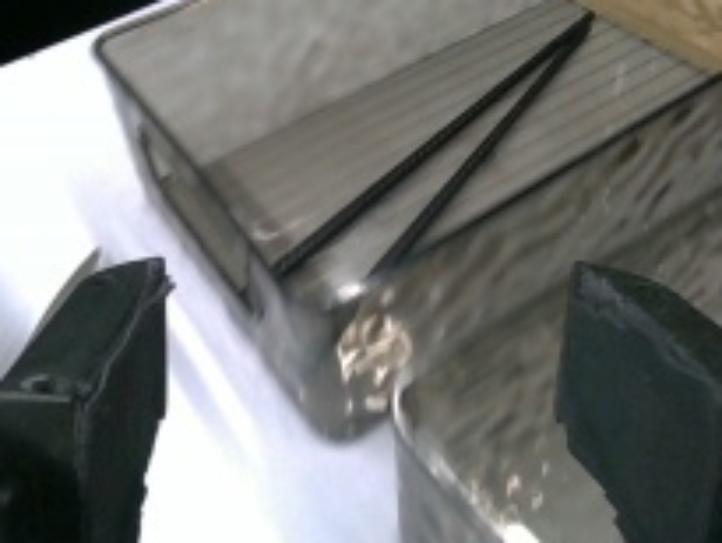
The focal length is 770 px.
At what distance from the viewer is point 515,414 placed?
0.736 ft

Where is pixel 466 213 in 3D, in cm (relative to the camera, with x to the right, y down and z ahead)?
(4.1, -2.3, 31.0)

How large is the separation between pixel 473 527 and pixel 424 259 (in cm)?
6.6

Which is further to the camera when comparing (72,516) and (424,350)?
(424,350)

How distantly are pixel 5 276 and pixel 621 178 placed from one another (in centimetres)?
23.4

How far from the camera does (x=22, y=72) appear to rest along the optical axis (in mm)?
393

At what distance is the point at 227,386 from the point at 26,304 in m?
0.093

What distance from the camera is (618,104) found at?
34.7cm

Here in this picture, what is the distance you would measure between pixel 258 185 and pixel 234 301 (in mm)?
83

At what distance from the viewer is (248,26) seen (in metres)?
0.307

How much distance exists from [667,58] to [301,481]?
26.2 centimetres

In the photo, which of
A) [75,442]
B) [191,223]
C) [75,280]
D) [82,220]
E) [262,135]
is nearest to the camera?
[75,442]

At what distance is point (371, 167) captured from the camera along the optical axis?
33.0 centimetres

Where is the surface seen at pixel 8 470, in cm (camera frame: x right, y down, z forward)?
(-3.1, 1.8, 6.6)

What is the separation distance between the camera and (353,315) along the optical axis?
193mm

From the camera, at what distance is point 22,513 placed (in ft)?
0.219

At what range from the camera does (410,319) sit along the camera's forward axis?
21.0 centimetres

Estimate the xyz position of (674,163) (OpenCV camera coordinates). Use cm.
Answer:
(9.9, -3.4, 25.3)

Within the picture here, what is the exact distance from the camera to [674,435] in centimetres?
7.9

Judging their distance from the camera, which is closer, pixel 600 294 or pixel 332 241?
pixel 600 294

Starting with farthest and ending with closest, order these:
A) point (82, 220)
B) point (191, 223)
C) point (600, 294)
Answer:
1. point (82, 220)
2. point (191, 223)
3. point (600, 294)

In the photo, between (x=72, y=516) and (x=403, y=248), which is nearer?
(x=72, y=516)
